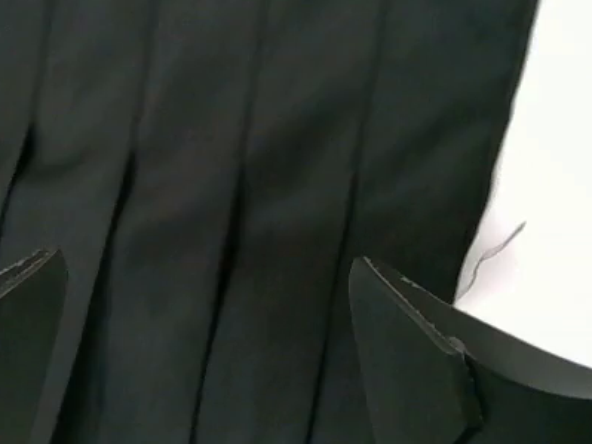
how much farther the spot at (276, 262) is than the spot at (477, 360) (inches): 6
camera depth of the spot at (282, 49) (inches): 9
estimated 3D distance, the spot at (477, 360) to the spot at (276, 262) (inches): 6
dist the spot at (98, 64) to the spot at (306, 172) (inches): 4
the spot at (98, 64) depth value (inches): 9
